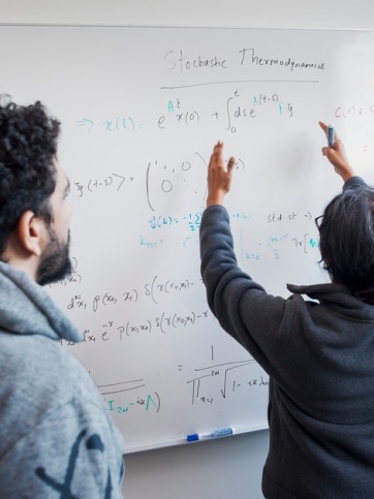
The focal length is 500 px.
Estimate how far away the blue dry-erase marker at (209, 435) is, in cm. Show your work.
Opposite edges: (185, 439), (233, 431)
Actual size across the line of sight ≈ 15.6 cm
Size in pixels = sqrt((233 - 185)^2 + (439 - 431)^2) = 49 px
Distance from the camera = focal length * actual size / size in pixels = 500 * 15.6 / 49 = 159.2 cm
